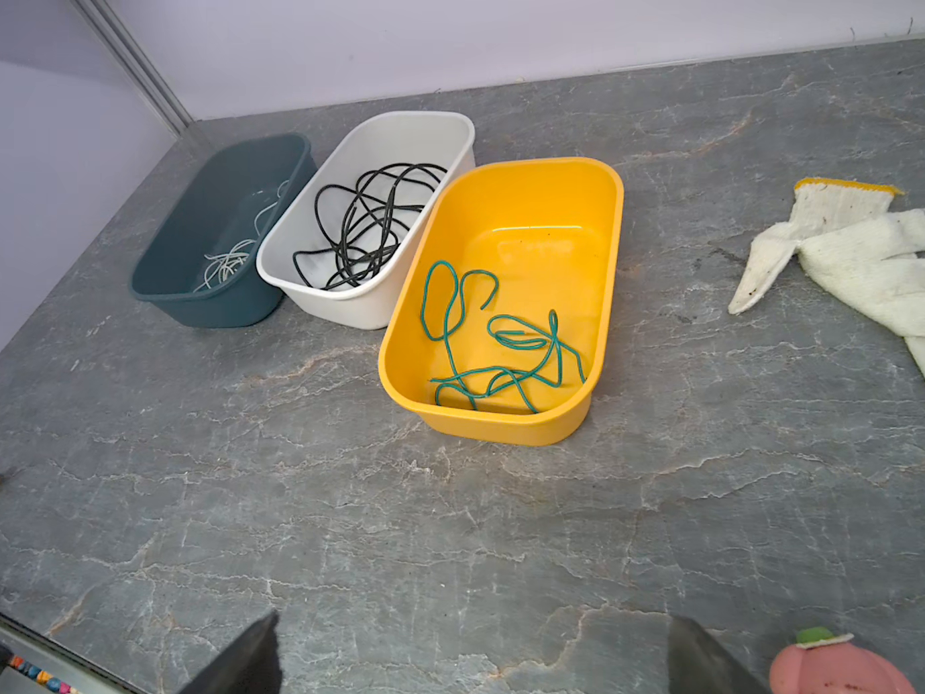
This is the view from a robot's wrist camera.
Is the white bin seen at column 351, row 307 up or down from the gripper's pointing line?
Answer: down
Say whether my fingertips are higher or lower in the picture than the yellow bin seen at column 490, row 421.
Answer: lower
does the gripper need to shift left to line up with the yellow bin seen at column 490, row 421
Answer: no
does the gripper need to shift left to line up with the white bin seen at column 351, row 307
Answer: yes
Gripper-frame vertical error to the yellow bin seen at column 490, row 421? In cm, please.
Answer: 6.1 centimeters down
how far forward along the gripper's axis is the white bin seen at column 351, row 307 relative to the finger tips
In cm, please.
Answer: 33.0 centimeters
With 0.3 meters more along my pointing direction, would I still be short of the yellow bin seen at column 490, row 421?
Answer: no
